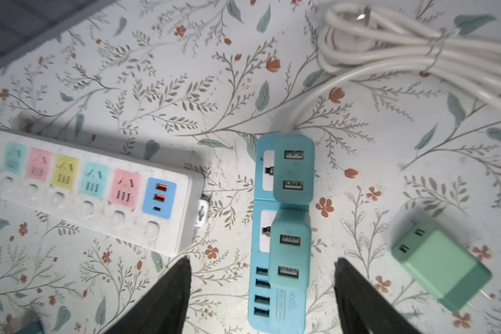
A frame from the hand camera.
In the tool frame, the blue strip @ x=263, y=303's up/down displacement from the approach line is 0.09m down.
The lateral move that lines the hand up with the teal plug @ x=290, y=252 is 0.02m to the right.
Along the gripper's pointing direction, the blue strip @ x=263, y=303 lies ahead of the fingertips by 0.03m.
